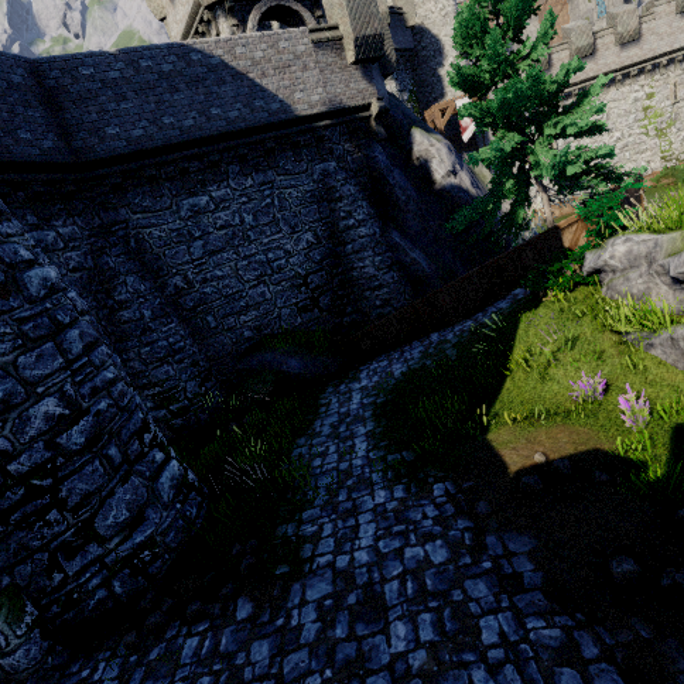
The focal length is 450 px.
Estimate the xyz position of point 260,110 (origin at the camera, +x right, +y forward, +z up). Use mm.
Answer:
(-2604, 15203, 7424)

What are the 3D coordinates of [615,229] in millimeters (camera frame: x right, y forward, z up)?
(5997, 9896, 2435)

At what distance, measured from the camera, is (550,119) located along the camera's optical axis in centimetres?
1425

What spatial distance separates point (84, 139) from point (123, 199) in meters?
1.73

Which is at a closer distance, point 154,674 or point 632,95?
point 154,674

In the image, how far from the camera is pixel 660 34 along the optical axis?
30.5 meters

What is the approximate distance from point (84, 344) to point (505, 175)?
523 inches

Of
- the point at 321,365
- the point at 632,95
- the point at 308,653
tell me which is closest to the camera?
the point at 308,653

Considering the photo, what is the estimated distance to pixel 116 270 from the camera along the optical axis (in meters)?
13.4

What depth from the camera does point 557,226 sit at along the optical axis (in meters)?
14.5

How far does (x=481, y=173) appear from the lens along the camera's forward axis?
21.2 m

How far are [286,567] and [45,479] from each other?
3.76 m

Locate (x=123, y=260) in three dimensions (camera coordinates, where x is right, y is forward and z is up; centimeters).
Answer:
(-637, 1360, 234)

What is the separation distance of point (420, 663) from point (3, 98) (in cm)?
1434

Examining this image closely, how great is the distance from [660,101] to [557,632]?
39451 millimetres

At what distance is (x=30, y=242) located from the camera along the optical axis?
809cm

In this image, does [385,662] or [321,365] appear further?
[321,365]

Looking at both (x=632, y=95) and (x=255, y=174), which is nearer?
(x=255, y=174)

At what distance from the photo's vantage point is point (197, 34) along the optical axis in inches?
815

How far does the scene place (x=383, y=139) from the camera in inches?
693

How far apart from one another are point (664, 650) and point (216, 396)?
12573 mm

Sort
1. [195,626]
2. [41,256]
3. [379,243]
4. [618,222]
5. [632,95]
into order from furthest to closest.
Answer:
[632,95] > [379,243] > [618,222] > [41,256] > [195,626]

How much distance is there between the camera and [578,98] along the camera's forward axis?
14.6 metres
